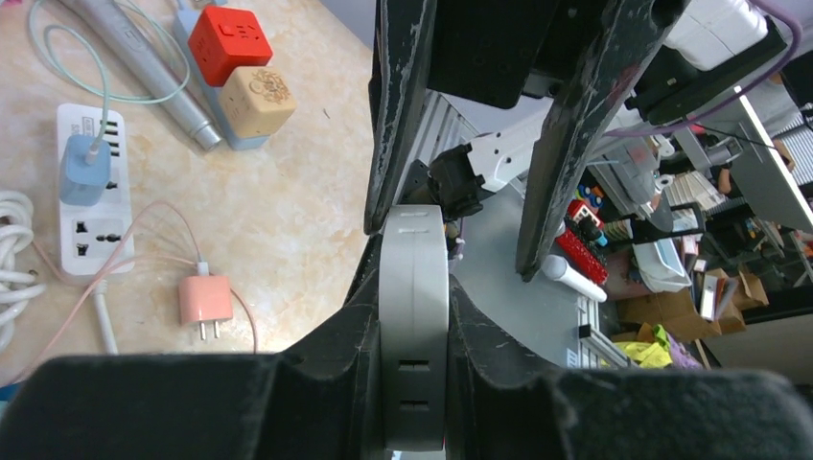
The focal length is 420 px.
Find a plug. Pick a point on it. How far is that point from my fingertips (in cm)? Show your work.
Where the fingertips would meet: at (413, 284), depth ≈ 14.9 cm
Plug: at (82, 174), depth ≈ 31.1 cm
Forward = object depth − fingertip depth = 31.1 − 14.9 = 16.2 cm
Right of the fingertips ≈ -25.1 cm
Down from the fingertips ≈ -6.1 cm
Distance = √(forward² + right² + down²) = √(16.2² + (-25.1)² + (-6.1)²) = 30.5 cm
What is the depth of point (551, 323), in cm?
81.5
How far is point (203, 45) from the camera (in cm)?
44.6
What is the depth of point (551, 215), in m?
0.124
